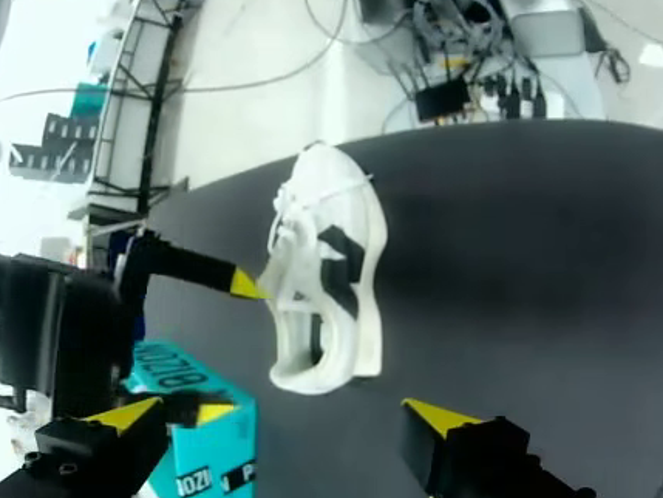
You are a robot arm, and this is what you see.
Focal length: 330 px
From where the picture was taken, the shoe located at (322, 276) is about 12.6in away.
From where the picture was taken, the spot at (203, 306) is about 24.9in away.
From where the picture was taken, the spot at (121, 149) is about 105.0in away.
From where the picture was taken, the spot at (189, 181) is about 91.8in away.
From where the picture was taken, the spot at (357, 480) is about 14.2in away.
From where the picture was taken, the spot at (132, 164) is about 109.1in away.
